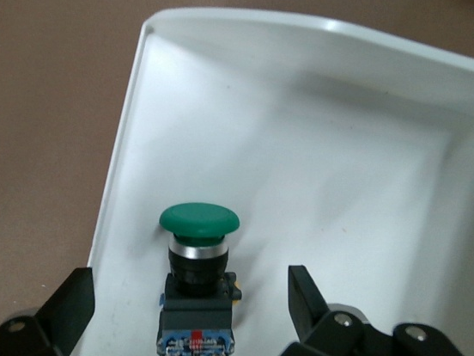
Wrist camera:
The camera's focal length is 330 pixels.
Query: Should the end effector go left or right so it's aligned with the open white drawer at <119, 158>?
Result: left
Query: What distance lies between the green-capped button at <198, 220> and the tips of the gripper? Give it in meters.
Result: roughly 0.028 meters
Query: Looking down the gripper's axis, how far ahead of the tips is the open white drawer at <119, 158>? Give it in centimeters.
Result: roughly 2.3 centimeters
